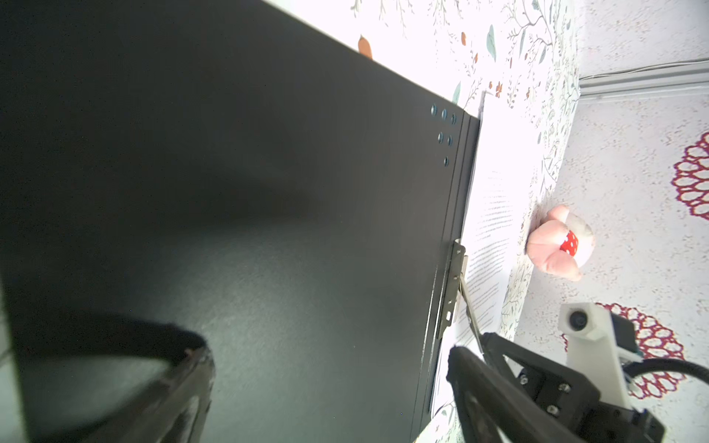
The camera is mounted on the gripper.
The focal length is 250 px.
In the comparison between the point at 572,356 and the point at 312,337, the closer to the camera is the point at 312,337.
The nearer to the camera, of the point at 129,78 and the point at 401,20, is the point at 129,78.
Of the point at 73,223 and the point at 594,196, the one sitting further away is the point at 594,196.
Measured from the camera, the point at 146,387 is eight centimetres away.
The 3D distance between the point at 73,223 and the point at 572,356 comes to thirty-eight centimetres.
